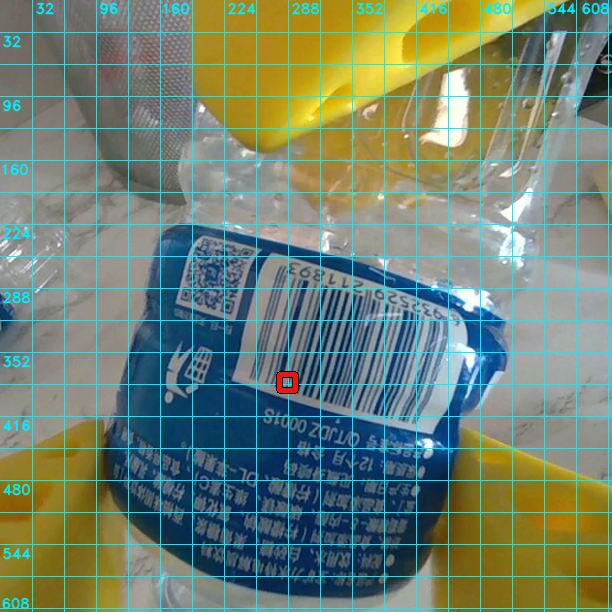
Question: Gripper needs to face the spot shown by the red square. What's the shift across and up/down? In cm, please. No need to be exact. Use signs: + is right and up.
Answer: +0, +3

